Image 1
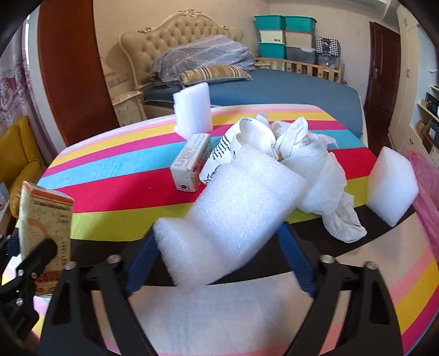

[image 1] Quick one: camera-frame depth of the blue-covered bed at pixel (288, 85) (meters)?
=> Roughly 1.07 metres
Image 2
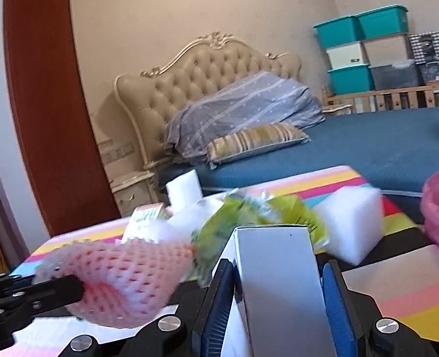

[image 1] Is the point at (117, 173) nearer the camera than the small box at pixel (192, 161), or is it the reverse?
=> The small box at pixel (192, 161)
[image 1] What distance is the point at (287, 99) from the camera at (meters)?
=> Roughly 0.79 metres
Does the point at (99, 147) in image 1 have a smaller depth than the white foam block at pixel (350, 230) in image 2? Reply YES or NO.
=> NO
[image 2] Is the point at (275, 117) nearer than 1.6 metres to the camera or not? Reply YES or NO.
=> NO
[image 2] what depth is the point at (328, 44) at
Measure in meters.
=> Roughly 3.31 metres
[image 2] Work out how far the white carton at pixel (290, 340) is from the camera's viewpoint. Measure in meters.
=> Roughly 0.10 metres
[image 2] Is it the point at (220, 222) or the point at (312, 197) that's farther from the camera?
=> The point at (312, 197)
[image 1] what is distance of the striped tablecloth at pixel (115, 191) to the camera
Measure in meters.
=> Roughly 0.20 metres
